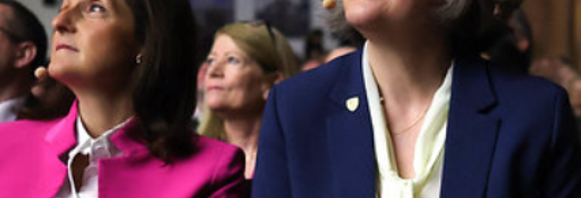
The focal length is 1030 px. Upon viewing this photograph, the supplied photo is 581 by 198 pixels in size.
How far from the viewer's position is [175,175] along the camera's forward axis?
190 centimetres

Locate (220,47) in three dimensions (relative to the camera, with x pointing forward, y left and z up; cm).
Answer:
(307, 20, 15)

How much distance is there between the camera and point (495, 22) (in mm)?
1724

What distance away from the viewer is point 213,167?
1.89 m

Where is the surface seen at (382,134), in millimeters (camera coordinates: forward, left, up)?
(1645, -146, -57)

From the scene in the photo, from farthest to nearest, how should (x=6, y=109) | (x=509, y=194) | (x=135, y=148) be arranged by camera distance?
(x=6, y=109) > (x=135, y=148) > (x=509, y=194)

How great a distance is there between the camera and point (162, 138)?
194 centimetres

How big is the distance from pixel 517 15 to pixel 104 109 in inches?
75.6

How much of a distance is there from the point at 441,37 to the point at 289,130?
291mm

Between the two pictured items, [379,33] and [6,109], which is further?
[6,109]

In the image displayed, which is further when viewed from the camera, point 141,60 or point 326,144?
point 141,60

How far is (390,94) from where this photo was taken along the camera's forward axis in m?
1.71

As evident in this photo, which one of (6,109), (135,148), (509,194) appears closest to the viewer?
(509,194)

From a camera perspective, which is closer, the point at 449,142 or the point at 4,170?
the point at 449,142

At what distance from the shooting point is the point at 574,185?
63.2 inches

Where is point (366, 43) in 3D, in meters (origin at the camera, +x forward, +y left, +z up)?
(1.79, -0.13, 0.10)

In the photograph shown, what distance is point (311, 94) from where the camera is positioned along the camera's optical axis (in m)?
1.72

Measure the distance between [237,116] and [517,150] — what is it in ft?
4.86

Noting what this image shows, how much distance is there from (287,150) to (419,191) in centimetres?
23

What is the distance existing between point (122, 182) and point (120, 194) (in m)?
0.02

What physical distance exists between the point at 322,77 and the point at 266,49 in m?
1.32

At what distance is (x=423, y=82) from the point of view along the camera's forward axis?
170 cm

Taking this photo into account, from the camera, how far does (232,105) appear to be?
2.96 meters
